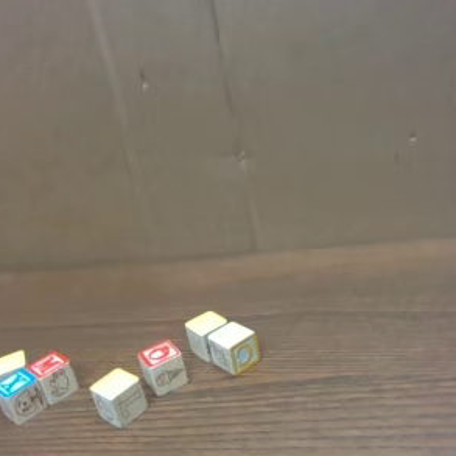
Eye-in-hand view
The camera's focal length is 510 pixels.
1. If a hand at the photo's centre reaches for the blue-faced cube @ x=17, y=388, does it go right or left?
left
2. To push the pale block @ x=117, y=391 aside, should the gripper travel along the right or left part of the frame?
left
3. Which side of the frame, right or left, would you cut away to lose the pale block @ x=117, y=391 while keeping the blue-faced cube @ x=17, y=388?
right
